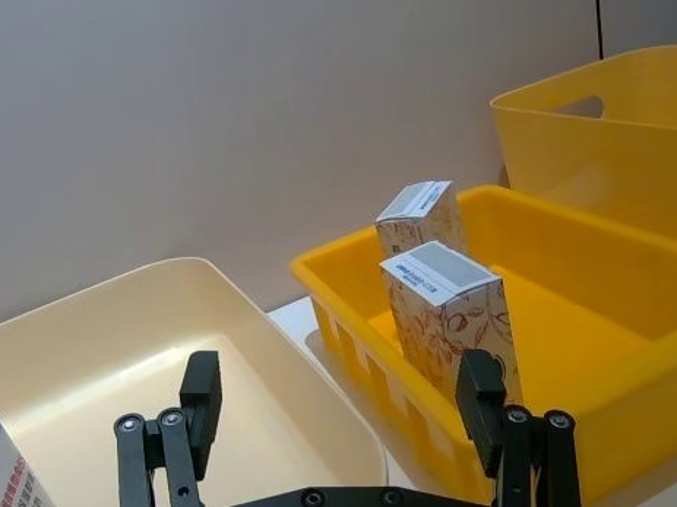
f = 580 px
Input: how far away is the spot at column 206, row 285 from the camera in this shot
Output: 0.457 metres
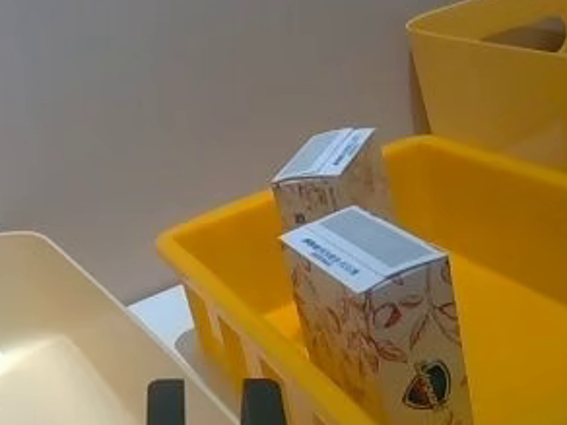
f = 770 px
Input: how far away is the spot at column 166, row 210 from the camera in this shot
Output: 0.502 metres
